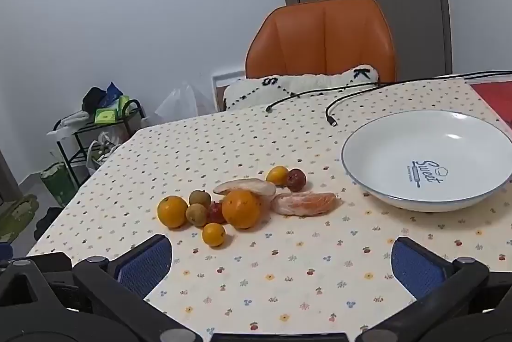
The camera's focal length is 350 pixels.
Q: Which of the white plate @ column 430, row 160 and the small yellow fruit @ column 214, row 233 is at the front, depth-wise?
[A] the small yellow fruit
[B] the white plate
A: A
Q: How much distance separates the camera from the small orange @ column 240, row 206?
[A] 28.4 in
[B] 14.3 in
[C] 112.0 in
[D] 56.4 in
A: B
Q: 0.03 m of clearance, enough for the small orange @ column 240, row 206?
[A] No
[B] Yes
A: A
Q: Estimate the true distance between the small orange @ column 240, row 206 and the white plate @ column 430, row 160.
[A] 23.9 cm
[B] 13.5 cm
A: A
